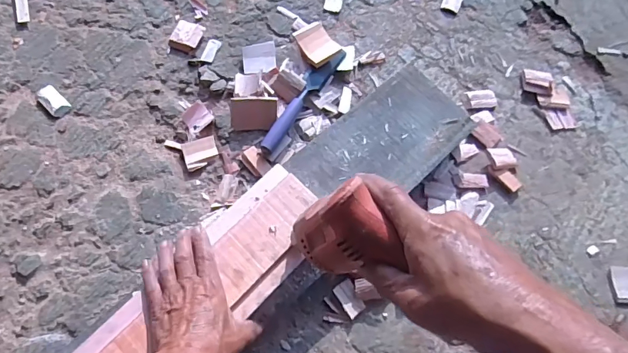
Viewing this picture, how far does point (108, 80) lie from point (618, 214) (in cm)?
85.8

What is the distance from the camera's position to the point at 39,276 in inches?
24.12

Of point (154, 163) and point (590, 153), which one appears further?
point (590, 153)

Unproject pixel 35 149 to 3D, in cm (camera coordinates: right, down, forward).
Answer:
(-44.7, -4.2, 66.9)

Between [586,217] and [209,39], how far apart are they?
68.1 cm

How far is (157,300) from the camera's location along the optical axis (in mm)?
499

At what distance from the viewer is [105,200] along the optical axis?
26.16 inches

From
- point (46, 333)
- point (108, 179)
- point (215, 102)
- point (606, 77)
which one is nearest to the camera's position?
point (46, 333)

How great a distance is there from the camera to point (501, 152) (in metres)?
0.777

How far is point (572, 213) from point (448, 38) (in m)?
0.358

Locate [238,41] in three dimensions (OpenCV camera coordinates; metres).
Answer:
(-0.139, -0.246, 0.794)

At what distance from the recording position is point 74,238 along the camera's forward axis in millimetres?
638

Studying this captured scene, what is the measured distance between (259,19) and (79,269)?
0.525 meters

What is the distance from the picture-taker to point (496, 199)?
2.511ft

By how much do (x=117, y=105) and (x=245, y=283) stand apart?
0.392 m

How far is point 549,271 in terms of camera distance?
2.413 feet

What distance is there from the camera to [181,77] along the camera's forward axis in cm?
75.5

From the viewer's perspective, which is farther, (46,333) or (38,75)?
(38,75)

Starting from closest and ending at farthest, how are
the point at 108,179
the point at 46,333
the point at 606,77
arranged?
the point at 46,333, the point at 108,179, the point at 606,77

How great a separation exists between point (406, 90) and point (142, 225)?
1.502 feet

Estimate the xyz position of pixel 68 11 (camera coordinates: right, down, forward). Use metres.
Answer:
(-0.448, -0.300, 0.758)

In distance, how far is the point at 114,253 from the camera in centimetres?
63.9

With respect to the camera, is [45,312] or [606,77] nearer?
[45,312]
